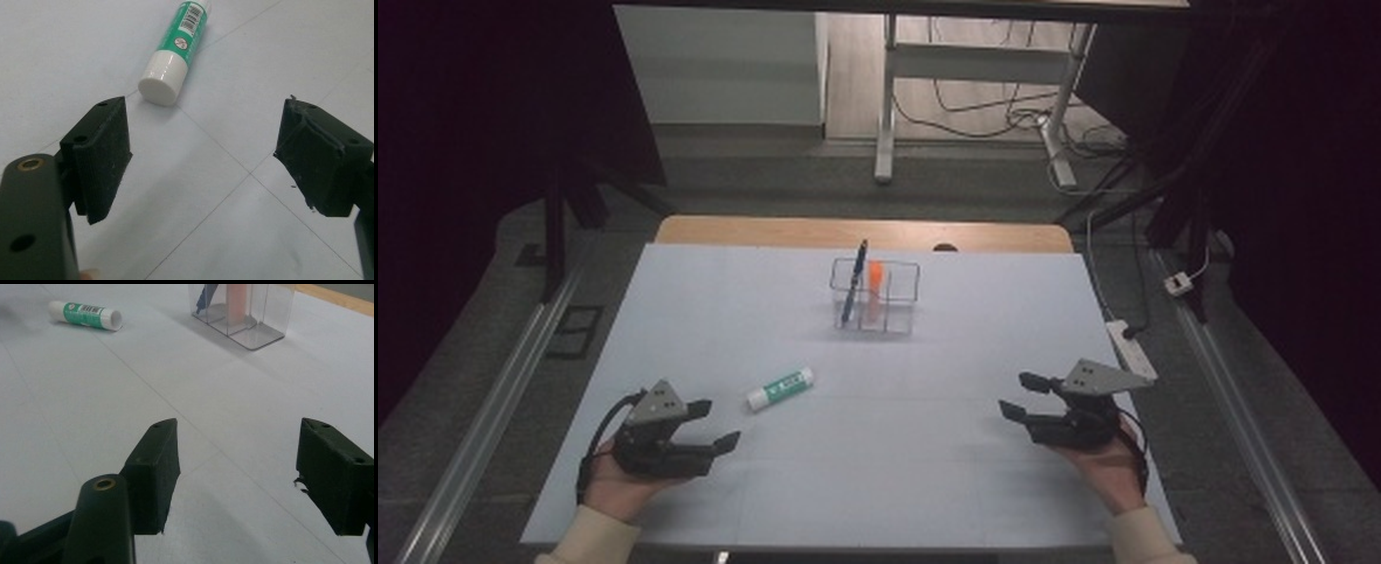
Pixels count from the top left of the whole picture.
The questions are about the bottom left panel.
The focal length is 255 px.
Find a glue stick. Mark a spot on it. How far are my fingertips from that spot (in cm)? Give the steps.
Where the fingertips would meet: pixel (235, 438), depth ≈ 11.2 cm
Glue stick: pixel (85, 314), depth ≈ 31.2 cm
Ahead = object depth - fingertip depth = 31.2 - 11.2 = 20.0 cm
Right of the fingertips ≈ -16.9 cm
Down from the fingertips ≈ -14.1 cm
Distance = √(ahead² + right² + down²) = √(20.0² + (-16.9)² + (-14.1)²) = 29.7 cm
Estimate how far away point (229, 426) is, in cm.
21.0
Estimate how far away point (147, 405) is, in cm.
22.8
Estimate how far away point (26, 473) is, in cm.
18.2
